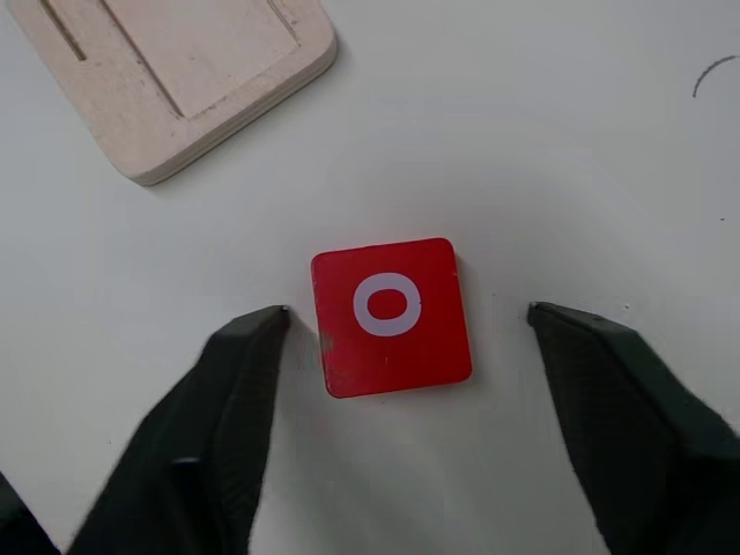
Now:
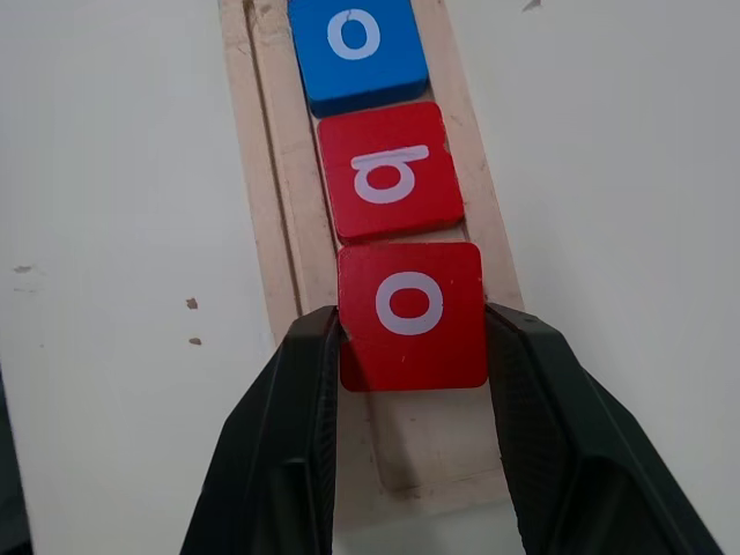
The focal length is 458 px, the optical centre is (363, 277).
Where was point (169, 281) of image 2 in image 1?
out of view
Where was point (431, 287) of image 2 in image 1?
moved
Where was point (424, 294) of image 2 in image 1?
moved
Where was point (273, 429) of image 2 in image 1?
on the gripper
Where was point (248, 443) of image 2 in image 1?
on the gripper
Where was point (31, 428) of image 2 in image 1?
out of view
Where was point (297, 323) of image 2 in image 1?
on the gripper
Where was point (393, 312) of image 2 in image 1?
moved
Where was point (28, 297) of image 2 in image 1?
out of view
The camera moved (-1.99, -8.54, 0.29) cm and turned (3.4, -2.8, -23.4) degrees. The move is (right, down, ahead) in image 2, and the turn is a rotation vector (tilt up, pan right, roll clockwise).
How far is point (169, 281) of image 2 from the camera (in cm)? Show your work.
Match in image 1: out of view, so can't triangulate
Depth by eye ≈ 12.8 cm
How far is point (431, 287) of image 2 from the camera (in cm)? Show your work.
Match in image 1: it moved, so can't triangulate
Depth by eye ≈ 9.8 cm
